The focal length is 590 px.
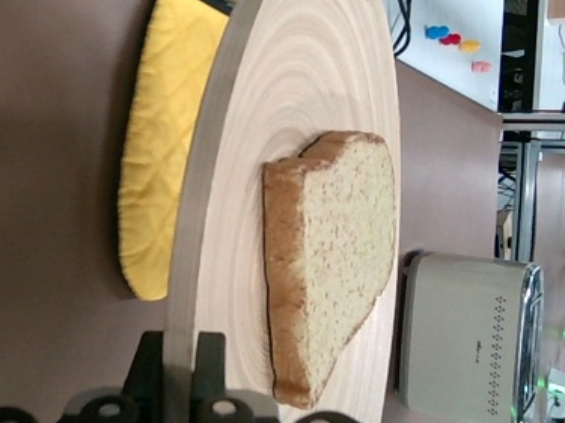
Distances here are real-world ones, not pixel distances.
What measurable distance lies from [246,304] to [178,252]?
101 mm

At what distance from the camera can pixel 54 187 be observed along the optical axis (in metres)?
0.35

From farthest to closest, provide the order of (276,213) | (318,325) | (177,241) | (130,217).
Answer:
(130,217) > (318,325) > (276,213) > (177,241)

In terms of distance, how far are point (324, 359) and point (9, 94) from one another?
8.89 inches

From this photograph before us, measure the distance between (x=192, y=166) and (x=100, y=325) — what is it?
11.32 inches

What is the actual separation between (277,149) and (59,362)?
223mm

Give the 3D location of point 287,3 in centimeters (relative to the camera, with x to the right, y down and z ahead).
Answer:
(0.2, -8.0, 22.0)

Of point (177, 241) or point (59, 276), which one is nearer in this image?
point (177, 241)

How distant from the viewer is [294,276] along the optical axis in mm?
256

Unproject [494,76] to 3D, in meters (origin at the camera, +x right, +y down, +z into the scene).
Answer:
(0.510, -0.331, 1.456)

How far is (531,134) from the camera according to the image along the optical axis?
207.5cm

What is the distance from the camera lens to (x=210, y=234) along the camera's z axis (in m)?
0.15

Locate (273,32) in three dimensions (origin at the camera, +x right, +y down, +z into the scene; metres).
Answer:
(-0.004, -0.068, 0.218)

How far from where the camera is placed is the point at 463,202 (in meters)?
1.24

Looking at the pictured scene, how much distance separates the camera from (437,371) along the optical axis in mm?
922

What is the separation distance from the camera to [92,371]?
39.8 cm

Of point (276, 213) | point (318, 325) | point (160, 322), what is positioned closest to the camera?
point (276, 213)

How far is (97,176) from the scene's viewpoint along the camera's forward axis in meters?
0.38

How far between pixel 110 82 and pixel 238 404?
310mm

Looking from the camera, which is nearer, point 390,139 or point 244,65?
point 244,65

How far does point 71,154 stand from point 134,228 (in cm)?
6.8

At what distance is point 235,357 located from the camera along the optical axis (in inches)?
9.32

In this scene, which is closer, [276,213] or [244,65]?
[244,65]
